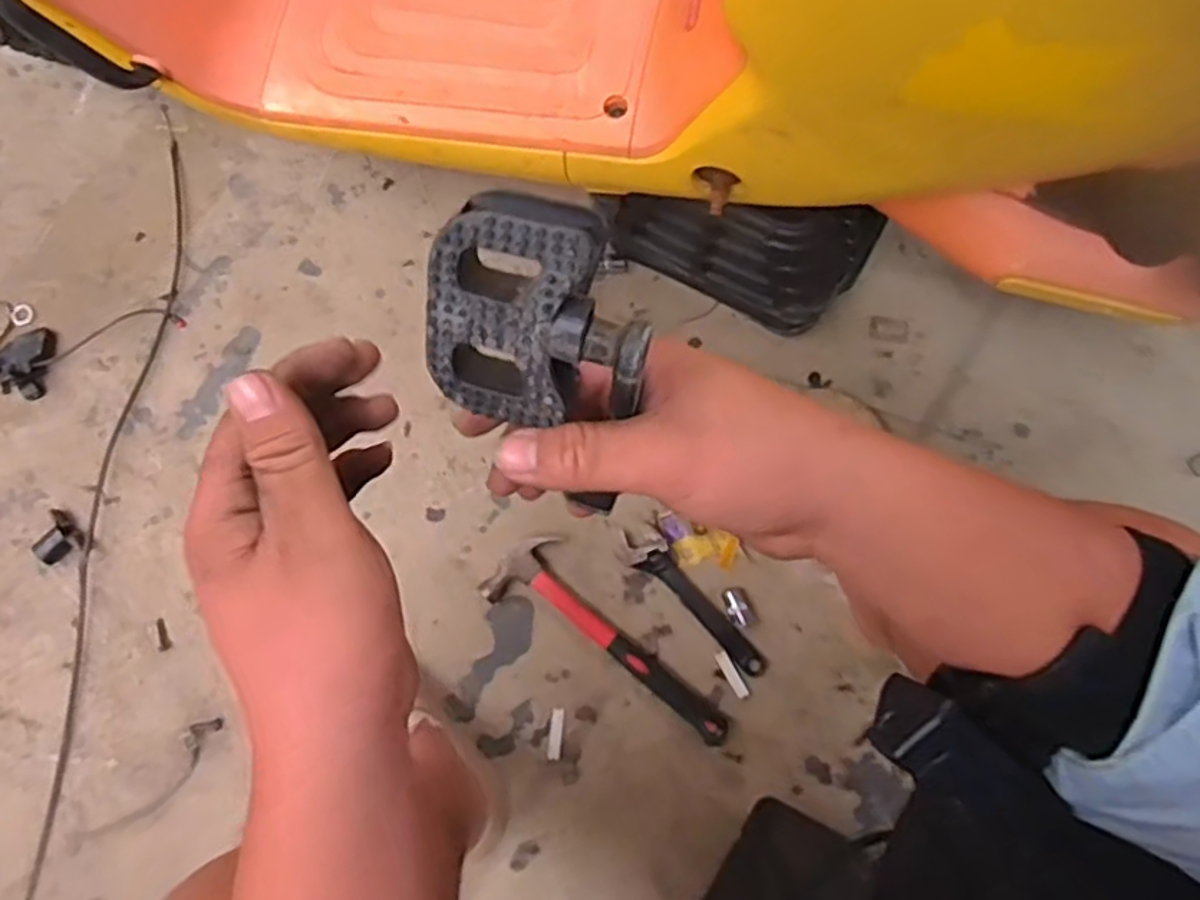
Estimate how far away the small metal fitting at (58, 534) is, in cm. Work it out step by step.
Endpoints: (32, 552), (78, 522)
Physical span ≈ 6.2 cm
Span in the image = √((78 − 32)² + (552 − 522)²) = 55 px
Focal length ≈ 810 px
Depth = focal length × physical span / span in the image = 810 × 6.2 / 55 = 91.3 cm
